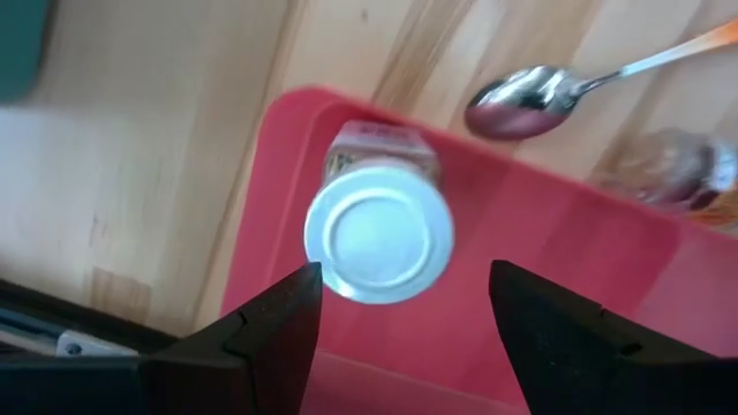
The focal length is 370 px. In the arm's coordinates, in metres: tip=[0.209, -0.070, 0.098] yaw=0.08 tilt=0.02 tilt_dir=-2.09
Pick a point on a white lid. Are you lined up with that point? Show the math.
White lid: at (378, 234)
Going straight down, the gripper lands at: (406, 272)
Offset right in the picture ~ -0.008 m
Offset up in the picture ~ 0.012 m
Picture right, in the arm's axes = (cos(yaw), sin(yaw)) = (cos(0.08), sin(0.08)) = (0.997, 0.080)
Picture up, in the arm's axes = (-sin(yaw), cos(yaw)) = (-0.080, 0.997)
Move = offset right * picture right + offset up * picture up = -0.008 * (0.997, 0.080) + 0.012 * (-0.080, 0.997) = (-0.009, 0.011) m
New position = tip + move = (0.209, -0.070) + (-0.009, 0.011) = (0.200, -0.059) m
Distance to move = sqrt((-0.009)**2 + 0.011**2) = 0.014 m
Lined up (within 0.02 m)? 0.014 < 0.02, so yes
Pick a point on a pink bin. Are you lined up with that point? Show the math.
Pink bin: at (542, 241)
Going straight down, the gripper lands at: (406, 272)
Offset right in the picture ~ 0.093 m
Offset up in the picture ~ -0.043 m (measured in the arm's xy plane; from this camera angle, the point appears above the landing spot)
Picture right, in the arm's axes = (cos(yaw), sin(yaw)) = (cos(0.08), sin(0.08)) = (0.997, 0.080)
Picture up, in the arm's axes = (-sin(yaw), cos(yaw)) = (-0.080, 0.997)
Move = offset right * picture right + offset up * picture up = 0.093 * (0.997, 0.080) + (-0.043) * (-0.080, 0.997) = (0.096, -0.035) m
New position = tip + move = (0.209, -0.070) + (0.096, -0.035) = (0.305, -0.105) m
Distance to move = sqrt(0.096**2 + (-0.035)**2) = 0.102 m
Lined up (within 0.02 m)? 0.102 >= 0.02, so no
